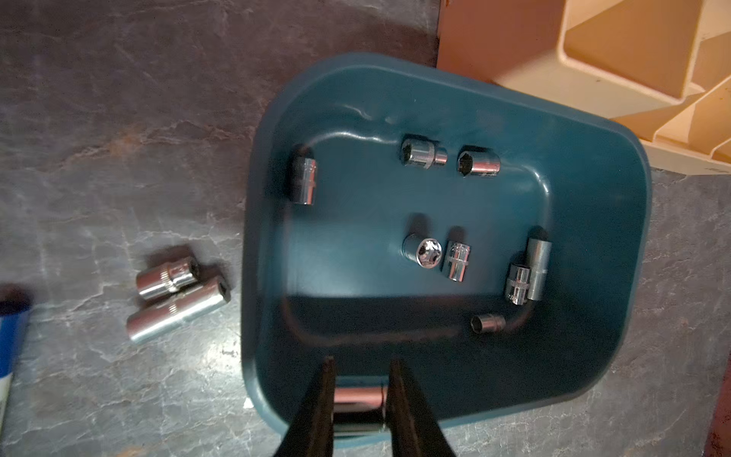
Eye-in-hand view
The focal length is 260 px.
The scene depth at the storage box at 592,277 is 20cm.
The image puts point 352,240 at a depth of 18cm.
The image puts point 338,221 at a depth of 17cm.
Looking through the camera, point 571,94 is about 12cm away.
